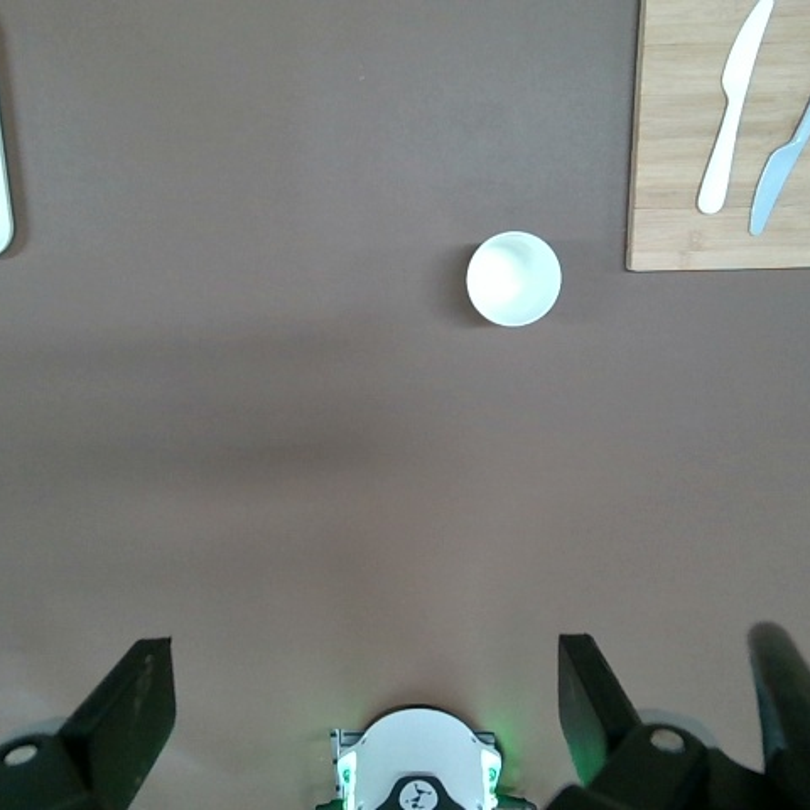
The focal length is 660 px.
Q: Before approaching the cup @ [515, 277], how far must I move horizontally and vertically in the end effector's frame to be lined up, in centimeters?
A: right: 10.7 cm / up: 12.5 cm
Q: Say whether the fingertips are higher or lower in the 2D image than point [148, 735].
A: higher
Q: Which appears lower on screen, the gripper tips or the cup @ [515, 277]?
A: the gripper tips
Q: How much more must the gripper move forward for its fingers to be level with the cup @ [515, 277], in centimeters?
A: about 41.5 cm
